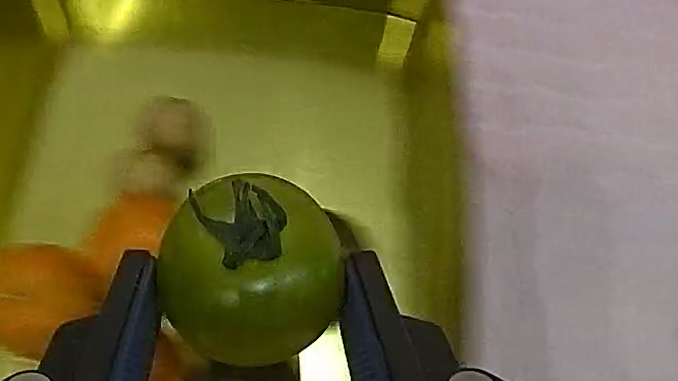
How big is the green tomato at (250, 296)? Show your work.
True size ≈ 3.6 cm
Opposite edges: (250, 174), (250, 366)
Size in the image = 366 − 174 = 192 px
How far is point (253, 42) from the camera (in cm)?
27.0
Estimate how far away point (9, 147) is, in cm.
24.1
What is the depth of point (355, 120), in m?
0.253
